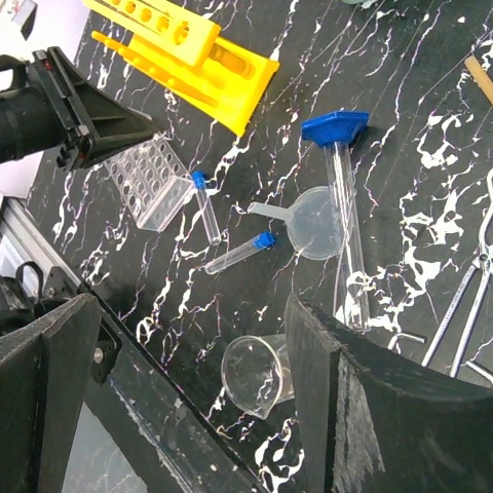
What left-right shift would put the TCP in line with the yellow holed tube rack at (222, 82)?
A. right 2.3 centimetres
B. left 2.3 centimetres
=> A
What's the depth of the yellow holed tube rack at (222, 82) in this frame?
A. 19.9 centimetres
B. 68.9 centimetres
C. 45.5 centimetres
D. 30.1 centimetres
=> C
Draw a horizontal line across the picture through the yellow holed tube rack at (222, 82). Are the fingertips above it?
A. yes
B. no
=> B
